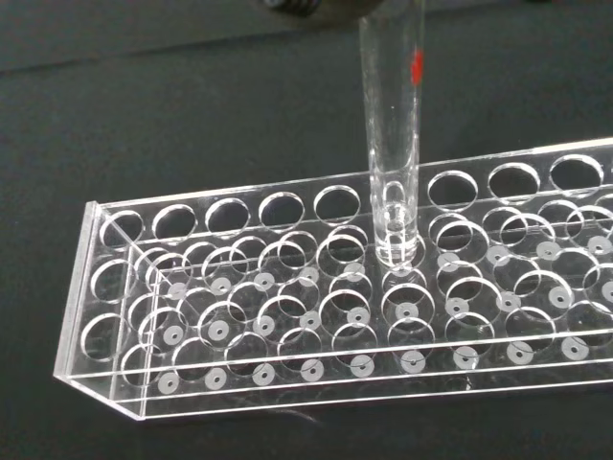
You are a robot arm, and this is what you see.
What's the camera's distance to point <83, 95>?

16.3 in, roughly.

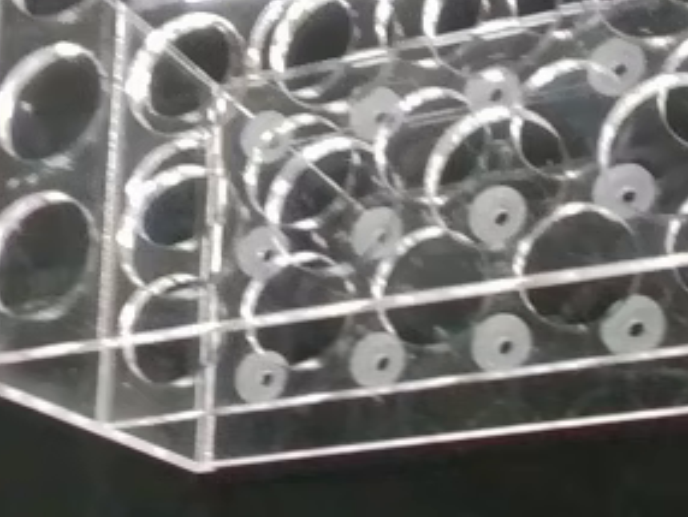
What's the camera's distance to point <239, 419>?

10.9 in, roughly.

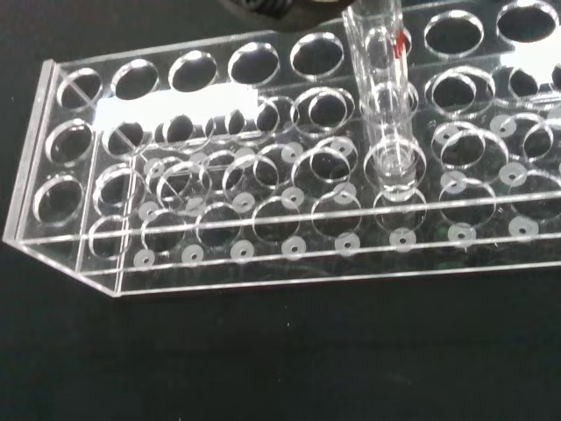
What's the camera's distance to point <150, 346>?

9.5 in, roughly.

